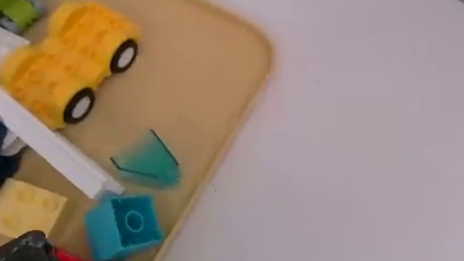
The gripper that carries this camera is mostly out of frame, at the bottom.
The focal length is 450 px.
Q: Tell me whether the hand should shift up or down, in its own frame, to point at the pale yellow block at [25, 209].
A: down
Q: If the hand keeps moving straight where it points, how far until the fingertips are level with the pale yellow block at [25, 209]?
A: 141 millimeters
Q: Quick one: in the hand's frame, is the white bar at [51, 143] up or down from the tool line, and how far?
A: down: 68 millimeters
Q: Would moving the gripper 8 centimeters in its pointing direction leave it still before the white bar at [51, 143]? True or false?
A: true
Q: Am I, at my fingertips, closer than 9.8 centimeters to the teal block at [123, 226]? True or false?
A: false
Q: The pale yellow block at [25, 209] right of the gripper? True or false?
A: false
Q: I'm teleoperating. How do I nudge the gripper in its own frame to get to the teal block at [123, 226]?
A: left: 86 millimeters, then down: 116 millimeters, then forward: 136 millimeters
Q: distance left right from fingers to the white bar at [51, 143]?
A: left: 128 millimeters
